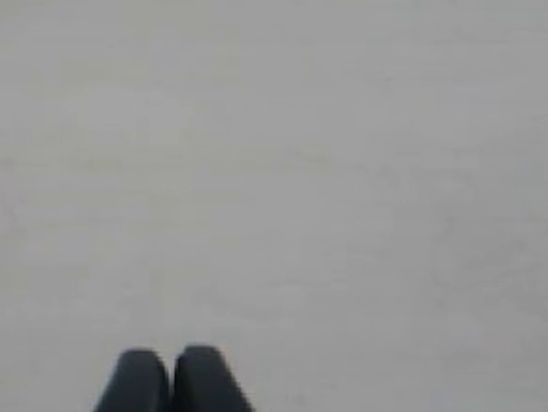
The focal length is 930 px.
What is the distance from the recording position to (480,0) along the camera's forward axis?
646mm

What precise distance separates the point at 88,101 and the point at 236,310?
0.19m

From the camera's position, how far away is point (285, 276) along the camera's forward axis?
1.346ft

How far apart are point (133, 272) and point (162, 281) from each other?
0.01 meters

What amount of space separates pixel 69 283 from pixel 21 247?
0.114 feet

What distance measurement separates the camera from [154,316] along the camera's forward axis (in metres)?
0.39

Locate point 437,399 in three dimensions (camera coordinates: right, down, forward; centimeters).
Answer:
(6.0, 7.1, 35.9)

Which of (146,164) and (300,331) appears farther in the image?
(146,164)

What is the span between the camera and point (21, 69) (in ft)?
1.80

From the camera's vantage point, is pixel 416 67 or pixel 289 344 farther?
pixel 416 67

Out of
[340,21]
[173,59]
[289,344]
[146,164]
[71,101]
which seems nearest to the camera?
[289,344]

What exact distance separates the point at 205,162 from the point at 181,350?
0.13 meters

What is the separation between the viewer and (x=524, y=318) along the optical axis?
1.305 feet

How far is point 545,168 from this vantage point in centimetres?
48.7

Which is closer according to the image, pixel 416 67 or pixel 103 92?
pixel 103 92

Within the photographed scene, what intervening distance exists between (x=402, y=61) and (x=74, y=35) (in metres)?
0.21

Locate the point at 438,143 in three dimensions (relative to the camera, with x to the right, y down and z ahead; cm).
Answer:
(8.6, -3.3, 50.2)

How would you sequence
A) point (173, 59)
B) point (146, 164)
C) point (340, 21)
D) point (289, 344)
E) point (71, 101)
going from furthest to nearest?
point (340, 21), point (173, 59), point (71, 101), point (146, 164), point (289, 344)

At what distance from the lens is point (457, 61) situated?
57.5 cm

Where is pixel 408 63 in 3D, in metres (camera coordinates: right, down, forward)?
(0.081, -0.086, 0.573)

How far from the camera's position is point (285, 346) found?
0.38 meters

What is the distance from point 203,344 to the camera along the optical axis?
37.3 cm

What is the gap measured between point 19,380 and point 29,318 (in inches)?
1.32
